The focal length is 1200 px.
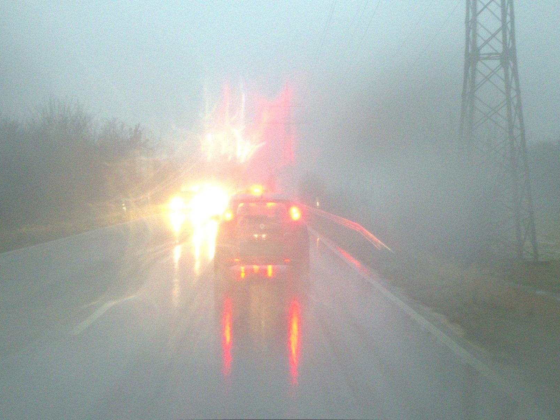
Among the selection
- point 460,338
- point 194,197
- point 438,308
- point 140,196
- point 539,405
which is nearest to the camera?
point 539,405

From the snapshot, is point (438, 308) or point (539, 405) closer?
point (539, 405)

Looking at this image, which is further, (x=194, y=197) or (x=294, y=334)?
(x=194, y=197)

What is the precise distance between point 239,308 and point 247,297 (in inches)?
9.0

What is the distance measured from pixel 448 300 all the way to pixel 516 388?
6.62 metres

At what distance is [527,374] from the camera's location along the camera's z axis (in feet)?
33.5

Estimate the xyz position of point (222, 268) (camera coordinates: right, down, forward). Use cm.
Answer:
(-95, 96, 1964)

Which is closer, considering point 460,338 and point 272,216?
point 460,338

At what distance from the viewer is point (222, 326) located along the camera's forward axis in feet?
64.3

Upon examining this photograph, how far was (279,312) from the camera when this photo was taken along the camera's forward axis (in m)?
19.6

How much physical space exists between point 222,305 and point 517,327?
7.54 meters

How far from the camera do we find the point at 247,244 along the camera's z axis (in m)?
19.6

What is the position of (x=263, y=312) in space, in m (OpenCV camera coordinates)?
(-0.28, 1.66, 19.61)

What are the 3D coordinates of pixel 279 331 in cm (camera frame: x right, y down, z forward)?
(-1, 199, 1964)

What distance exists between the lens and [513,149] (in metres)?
28.7

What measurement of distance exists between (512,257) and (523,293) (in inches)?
618

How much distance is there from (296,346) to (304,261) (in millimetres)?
1387

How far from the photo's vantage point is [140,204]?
58.6 m

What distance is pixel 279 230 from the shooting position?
19.6 meters

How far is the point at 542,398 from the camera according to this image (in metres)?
9.13

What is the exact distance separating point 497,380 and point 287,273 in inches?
394

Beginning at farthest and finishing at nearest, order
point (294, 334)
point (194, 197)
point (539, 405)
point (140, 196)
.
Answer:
point (194, 197), point (140, 196), point (294, 334), point (539, 405)

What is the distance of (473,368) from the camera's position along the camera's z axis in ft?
34.9
